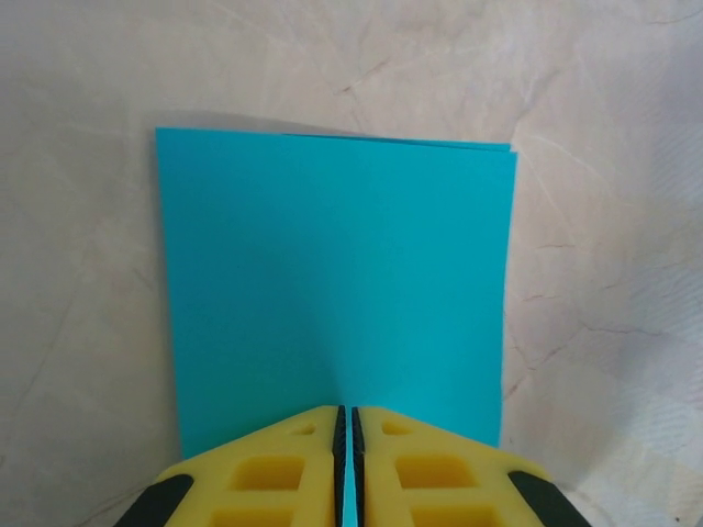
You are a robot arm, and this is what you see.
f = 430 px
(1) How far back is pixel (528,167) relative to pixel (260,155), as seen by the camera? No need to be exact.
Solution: around 50 mm
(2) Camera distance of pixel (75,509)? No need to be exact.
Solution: around 70 mm
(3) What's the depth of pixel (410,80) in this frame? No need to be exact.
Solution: around 93 mm
